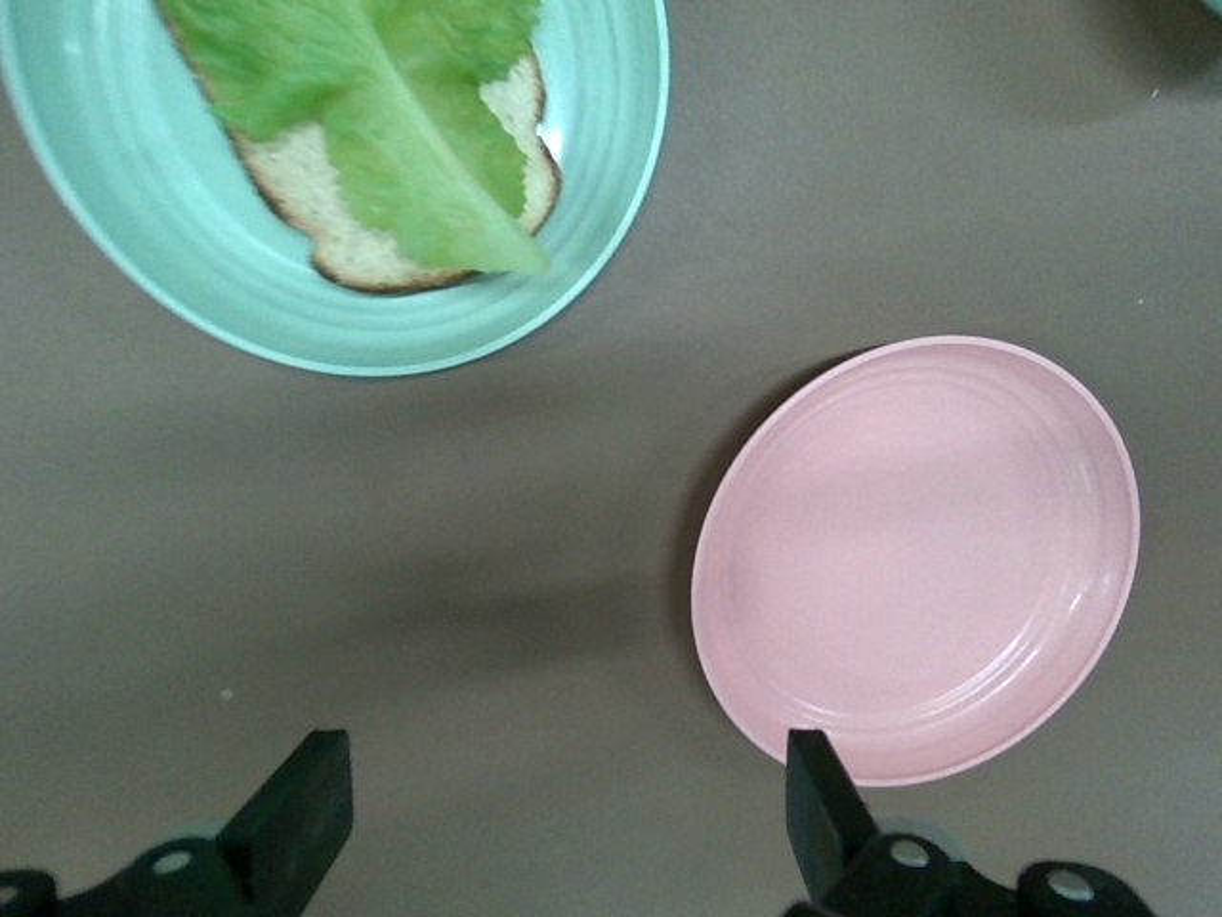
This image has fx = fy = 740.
| object width the pink plate (millimetres) | 196 |
